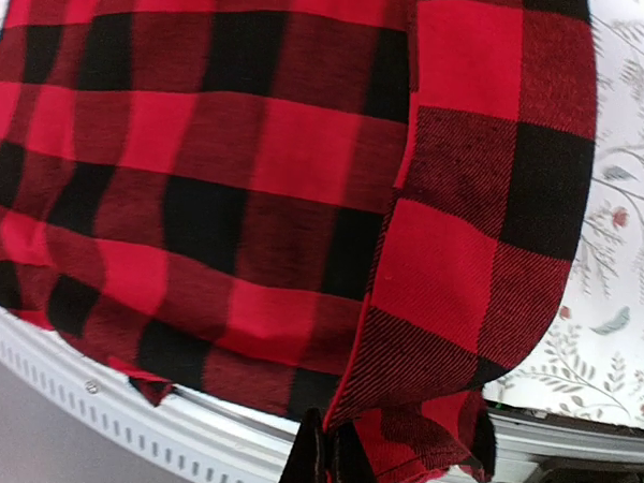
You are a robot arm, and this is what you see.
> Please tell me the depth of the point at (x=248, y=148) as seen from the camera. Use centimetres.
The point at (x=248, y=148) sits about 15.0 cm away.
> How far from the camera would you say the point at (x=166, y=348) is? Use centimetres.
16.2 cm.
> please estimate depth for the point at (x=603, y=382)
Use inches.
About 6.4 in from the camera.
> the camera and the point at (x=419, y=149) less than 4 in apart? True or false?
false
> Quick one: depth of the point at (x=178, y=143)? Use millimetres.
Its depth is about 153 mm.
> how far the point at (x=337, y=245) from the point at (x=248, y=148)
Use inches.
Close to 2.2 in.
